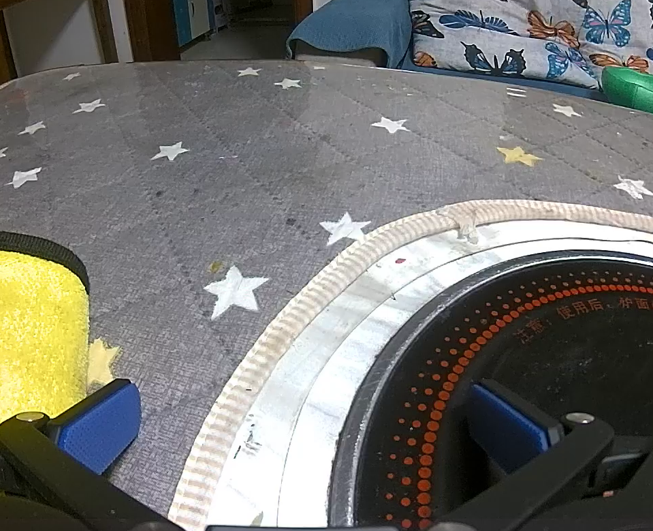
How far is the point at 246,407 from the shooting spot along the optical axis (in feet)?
0.554

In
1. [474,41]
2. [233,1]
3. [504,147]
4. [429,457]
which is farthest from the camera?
[233,1]

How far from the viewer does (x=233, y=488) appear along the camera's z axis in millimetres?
145

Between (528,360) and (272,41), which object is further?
(272,41)

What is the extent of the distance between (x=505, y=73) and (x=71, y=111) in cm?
124.9

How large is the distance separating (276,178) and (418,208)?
0.290ft

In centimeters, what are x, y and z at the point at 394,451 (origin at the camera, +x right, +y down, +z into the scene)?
(2.2, 6.0, 15.2)

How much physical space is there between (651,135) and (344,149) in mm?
292

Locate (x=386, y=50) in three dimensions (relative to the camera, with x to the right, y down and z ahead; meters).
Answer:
(0.136, -0.479, 1.039)

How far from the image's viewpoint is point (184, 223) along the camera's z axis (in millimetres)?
266

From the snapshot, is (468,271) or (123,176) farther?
(123,176)

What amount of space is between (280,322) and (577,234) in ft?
0.547

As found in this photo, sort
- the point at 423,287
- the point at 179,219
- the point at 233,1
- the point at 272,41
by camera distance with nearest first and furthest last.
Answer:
1. the point at 423,287
2. the point at 179,219
3. the point at 272,41
4. the point at 233,1

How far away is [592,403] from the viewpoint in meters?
0.166

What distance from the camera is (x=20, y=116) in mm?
366

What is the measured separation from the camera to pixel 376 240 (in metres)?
0.243

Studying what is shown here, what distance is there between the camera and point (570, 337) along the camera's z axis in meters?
0.191

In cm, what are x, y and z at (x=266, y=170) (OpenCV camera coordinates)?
(-3.8, -6.0, 30.9)

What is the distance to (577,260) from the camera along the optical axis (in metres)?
0.227

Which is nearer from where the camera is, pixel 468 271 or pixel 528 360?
pixel 528 360

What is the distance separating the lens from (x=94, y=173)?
307mm

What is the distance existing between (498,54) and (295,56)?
2.134 ft

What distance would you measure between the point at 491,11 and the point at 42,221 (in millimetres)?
1481
